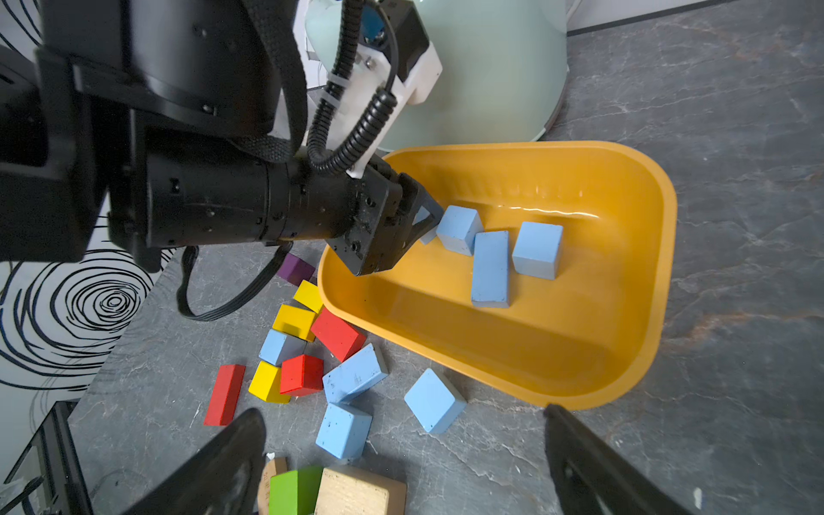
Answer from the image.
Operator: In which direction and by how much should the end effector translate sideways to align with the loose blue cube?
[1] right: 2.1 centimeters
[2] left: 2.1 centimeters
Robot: 1
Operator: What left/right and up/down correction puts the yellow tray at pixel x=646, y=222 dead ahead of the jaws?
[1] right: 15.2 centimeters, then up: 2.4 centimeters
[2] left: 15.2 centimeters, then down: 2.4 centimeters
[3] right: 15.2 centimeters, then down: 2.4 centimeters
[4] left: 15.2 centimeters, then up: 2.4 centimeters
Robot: 1
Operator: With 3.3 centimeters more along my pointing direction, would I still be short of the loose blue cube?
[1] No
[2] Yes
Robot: 2
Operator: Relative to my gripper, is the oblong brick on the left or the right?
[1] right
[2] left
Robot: 1
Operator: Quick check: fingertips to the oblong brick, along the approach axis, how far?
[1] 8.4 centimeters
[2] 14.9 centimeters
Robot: 2
